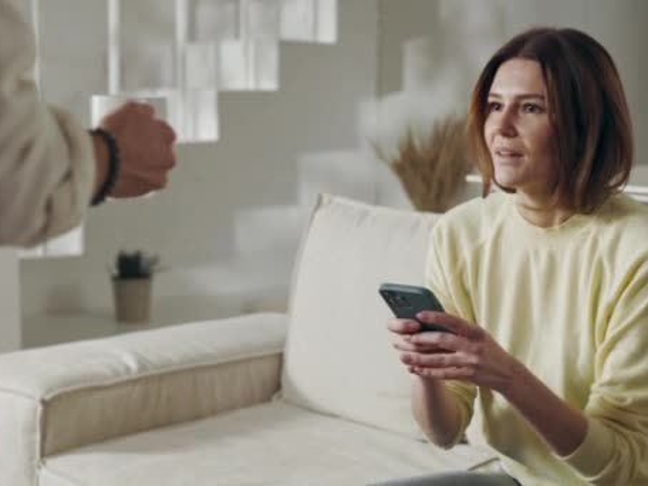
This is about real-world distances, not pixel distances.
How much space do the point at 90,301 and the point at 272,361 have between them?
223cm

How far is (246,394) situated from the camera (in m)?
2.66

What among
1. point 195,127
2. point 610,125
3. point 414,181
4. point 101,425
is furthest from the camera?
point 414,181

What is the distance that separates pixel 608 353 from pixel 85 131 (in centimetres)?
83

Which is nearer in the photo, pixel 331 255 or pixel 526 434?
pixel 526 434

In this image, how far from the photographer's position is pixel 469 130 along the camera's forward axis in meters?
1.83

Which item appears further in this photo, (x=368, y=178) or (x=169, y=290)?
(x=368, y=178)

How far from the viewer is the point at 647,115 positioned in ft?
18.4

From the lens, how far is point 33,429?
2341 millimetres

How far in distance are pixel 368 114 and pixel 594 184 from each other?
167 inches

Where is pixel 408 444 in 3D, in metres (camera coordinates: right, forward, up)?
(0.17, 2.36, -0.39)

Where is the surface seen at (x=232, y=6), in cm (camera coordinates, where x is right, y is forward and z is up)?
(-35, 460, 90)

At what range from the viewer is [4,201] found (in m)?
1.02

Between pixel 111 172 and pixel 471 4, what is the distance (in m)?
4.60

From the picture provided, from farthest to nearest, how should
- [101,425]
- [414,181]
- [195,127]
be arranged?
[414,181]
[195,127]
[101,425]

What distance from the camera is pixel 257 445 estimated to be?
7.74ft

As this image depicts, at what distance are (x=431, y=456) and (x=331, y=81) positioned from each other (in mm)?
3593

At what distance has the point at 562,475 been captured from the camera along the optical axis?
1.70 meters

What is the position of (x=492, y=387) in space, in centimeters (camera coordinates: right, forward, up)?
(21, 152, -18)

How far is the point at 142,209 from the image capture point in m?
4.90

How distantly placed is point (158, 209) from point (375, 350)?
2.66 metres

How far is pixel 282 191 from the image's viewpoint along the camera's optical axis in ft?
17.9

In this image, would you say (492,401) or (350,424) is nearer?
(492,401)
